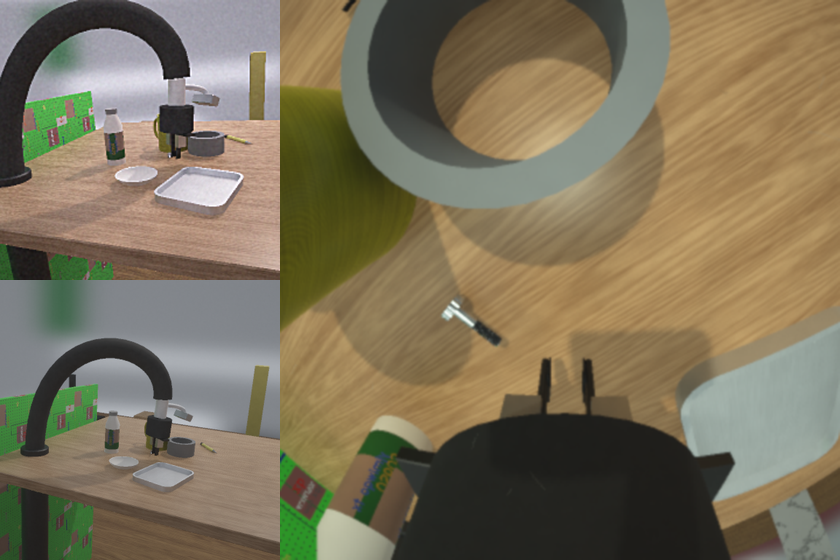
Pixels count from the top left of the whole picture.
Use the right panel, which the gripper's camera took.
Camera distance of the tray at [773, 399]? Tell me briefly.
168 mm from the camera.
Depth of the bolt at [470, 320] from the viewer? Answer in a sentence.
I'd estimate 147 mm.
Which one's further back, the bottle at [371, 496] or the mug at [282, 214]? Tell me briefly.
Looks like the bottle.
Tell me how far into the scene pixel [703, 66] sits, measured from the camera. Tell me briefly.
Close to 103 mm.
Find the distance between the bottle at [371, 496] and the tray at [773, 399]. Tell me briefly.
Somewhere around 260 mm.
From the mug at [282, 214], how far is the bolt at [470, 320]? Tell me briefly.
roughly 100 mm
